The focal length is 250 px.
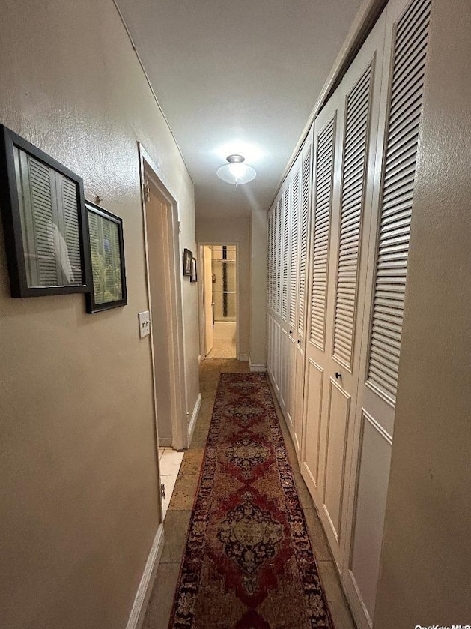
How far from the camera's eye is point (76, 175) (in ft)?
2.16

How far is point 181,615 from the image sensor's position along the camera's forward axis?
109cm

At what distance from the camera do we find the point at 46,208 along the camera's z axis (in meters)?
0.56

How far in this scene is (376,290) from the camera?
93cm

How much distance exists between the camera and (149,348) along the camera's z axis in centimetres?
130

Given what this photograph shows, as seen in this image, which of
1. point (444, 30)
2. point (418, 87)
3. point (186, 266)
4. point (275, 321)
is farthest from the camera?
point (275, 321)

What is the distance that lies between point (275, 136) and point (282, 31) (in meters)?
0.78

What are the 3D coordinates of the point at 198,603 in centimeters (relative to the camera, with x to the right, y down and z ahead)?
(-17, 128, 112)

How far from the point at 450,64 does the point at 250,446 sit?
2349mm

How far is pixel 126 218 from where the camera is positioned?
3.43 feet

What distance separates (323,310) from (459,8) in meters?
1.10

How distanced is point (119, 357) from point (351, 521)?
1.18 metres

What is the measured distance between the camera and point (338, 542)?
122cm

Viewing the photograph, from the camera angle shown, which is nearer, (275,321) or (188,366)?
(188,366)

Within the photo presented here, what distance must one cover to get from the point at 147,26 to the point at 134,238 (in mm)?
818

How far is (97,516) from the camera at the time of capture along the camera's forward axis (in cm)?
77

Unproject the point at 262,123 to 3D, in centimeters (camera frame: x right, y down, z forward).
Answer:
(18, -123, 164)

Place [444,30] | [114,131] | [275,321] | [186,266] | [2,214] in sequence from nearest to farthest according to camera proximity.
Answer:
[2,214] < [444,30] < [114,131] < [186,266] < [275,321]

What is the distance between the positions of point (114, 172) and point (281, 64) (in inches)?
38.2

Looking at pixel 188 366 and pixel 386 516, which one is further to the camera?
pixel 188 366

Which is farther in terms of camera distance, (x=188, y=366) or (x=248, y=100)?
(x=188, y=366)

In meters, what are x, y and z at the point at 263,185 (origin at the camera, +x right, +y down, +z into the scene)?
(0.30, -1.40, 2.77)

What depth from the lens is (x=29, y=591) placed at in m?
0.50
